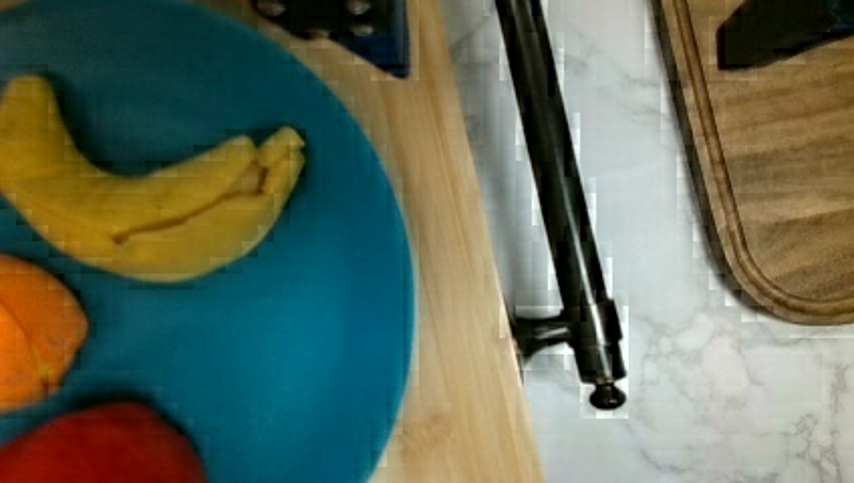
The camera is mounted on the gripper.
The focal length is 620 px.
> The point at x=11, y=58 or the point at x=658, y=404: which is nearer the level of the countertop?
point at x=658, y=404
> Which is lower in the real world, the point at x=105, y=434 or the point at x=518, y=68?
point at x=518, y=68
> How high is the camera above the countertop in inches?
15
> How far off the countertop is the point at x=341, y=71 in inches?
5
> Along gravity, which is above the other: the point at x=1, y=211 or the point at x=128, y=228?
point at x=128, y=228
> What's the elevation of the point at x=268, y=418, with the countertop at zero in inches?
5
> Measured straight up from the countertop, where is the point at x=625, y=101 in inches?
0
